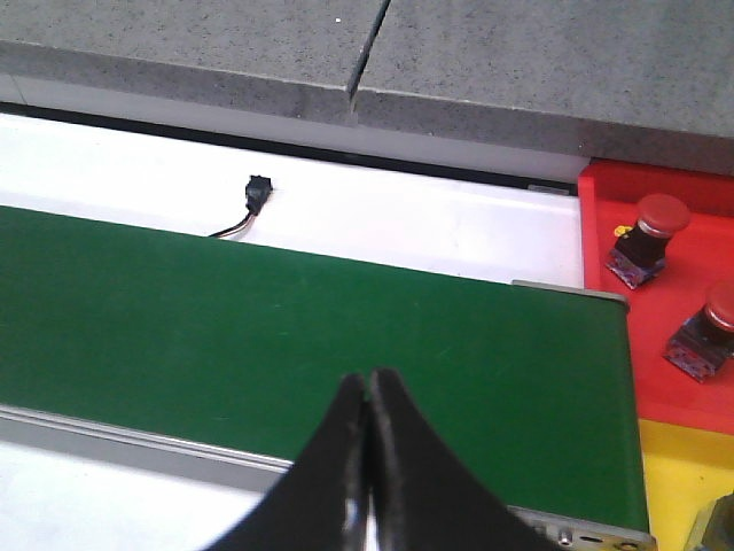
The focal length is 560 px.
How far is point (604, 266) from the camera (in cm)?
48.9
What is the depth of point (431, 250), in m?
0.502
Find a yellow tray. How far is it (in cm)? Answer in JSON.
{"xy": [689, 462], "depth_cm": 38.3}
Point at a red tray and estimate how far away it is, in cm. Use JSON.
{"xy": [700, 253], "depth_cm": 50.3}
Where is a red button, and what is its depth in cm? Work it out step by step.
Location: (663, 212)
Edges: (639, 214), (689, 214)
Size in pixels = 689 - 639 = 50 px
Physical size ~ 3.7 cm
Distance = focal length * physical size / size in pixels = 560 * 3.7 / 50 = 41.4 cm
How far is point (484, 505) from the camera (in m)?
0.068
